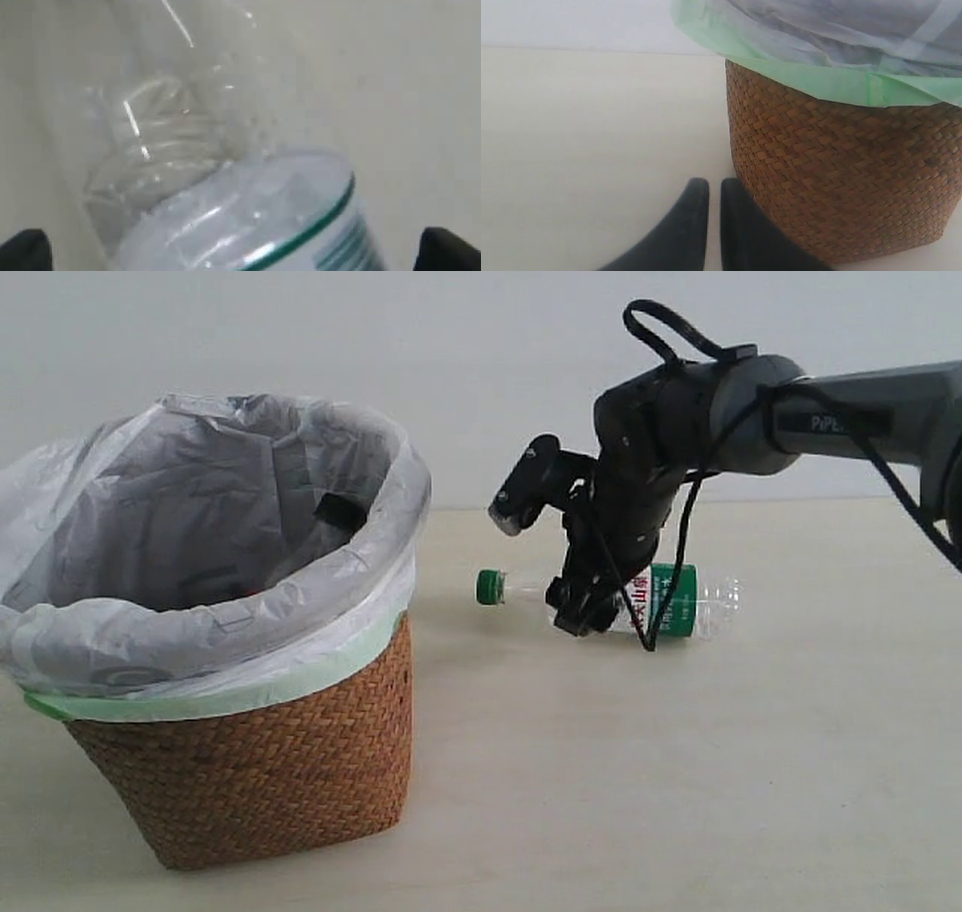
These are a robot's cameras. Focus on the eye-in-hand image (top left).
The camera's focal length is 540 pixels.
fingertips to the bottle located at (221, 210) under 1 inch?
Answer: yes
